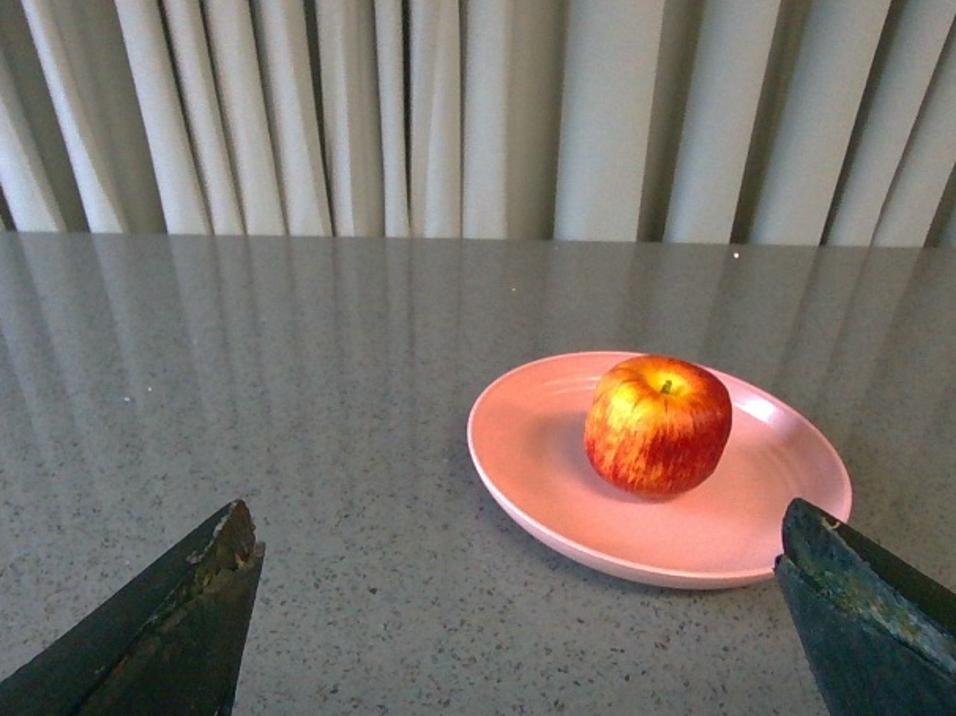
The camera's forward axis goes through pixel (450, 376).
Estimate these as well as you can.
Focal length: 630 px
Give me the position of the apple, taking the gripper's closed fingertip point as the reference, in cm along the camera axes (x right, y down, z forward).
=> 8.9, -0.3, 19.1
